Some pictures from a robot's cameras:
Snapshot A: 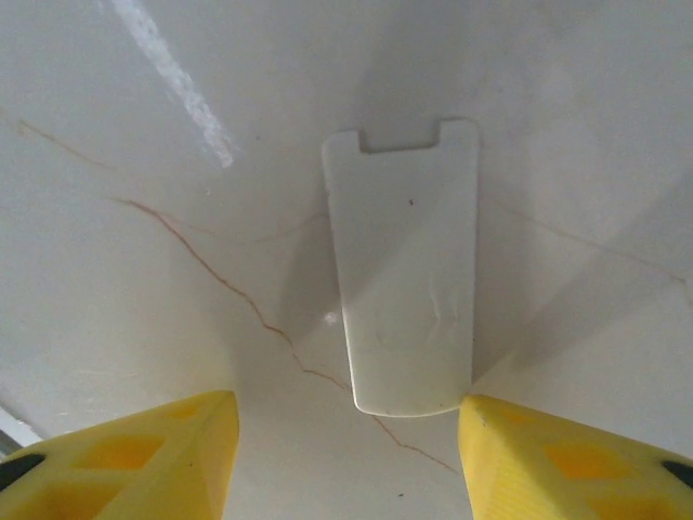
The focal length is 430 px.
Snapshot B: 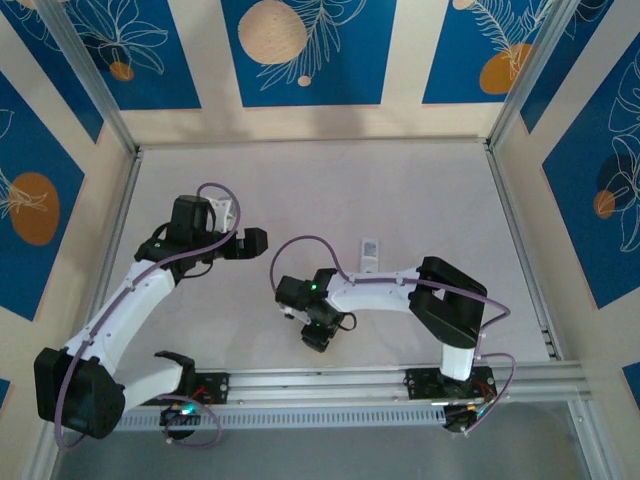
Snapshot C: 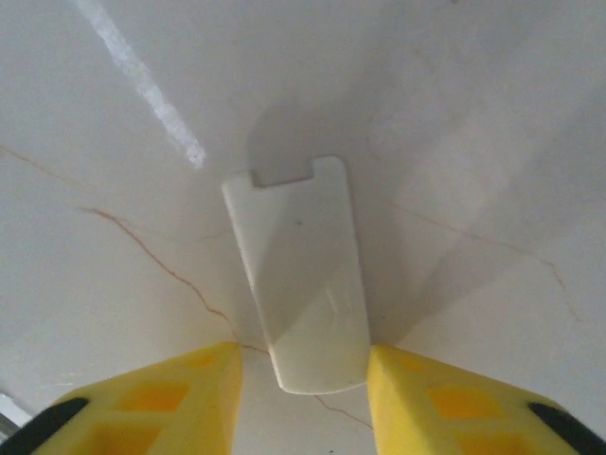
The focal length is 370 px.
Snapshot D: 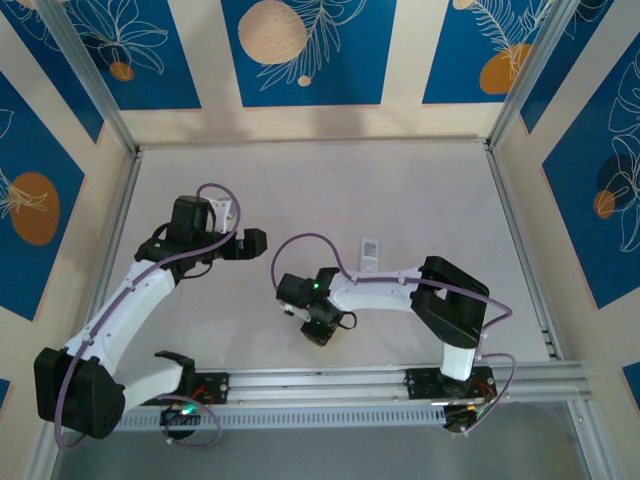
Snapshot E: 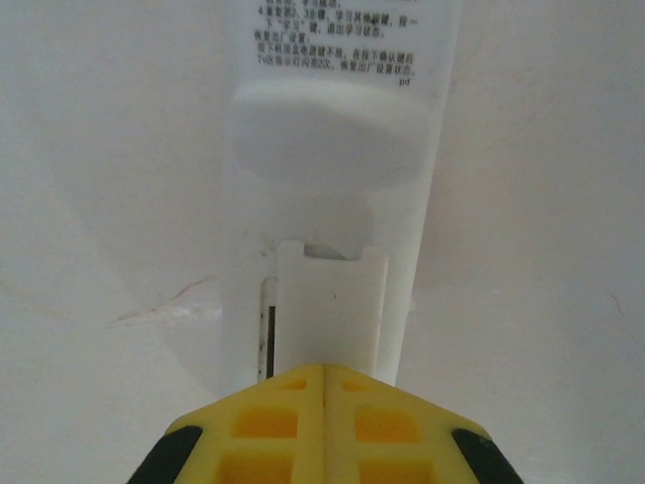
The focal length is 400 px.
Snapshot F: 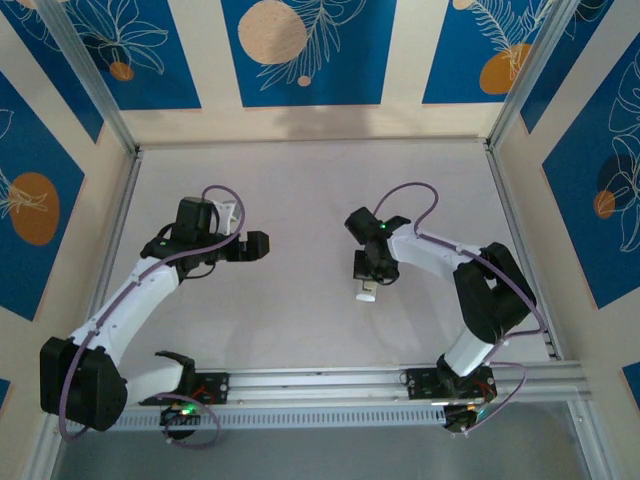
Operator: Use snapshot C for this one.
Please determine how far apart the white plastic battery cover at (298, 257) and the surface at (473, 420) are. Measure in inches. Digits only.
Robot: 1.7
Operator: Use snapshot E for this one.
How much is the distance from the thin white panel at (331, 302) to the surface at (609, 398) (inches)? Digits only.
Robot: 3.9
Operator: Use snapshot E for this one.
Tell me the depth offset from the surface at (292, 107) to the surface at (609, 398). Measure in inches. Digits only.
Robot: 1.7
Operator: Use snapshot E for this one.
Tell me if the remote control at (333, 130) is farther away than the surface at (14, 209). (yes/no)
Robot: No
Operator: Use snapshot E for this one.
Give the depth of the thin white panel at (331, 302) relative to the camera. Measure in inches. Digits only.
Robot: 3.5
